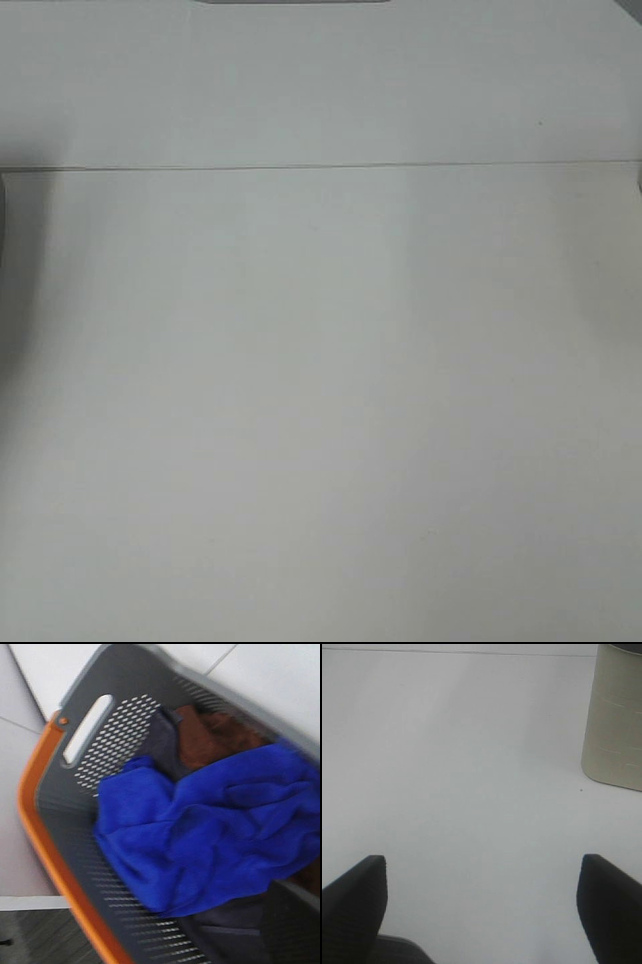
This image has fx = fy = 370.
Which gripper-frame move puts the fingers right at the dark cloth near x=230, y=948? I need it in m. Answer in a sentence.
Relative to the gripper's fingertips, the dark cloth near x=230, y=948 is positioned 0.129 m right, 0.211 m down and 0.223 m forward.
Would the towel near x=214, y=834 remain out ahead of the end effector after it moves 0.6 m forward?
No
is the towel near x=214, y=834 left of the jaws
No
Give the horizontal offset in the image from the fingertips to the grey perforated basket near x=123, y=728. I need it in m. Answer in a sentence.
To line the gripper up with the grey perforated basket near x=123, y=728, it needs to move 0.020 m right.
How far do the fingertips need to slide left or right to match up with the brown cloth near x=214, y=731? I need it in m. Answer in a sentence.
The sideways correction needed to align the end effector with the brown cloth near x=214, y=731 is 0.135 m right.
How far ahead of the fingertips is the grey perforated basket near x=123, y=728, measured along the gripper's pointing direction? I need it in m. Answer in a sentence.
The fingertips would draw level with the grey perforated basket near x=123, y=728 after a forward move of 0.436 m.
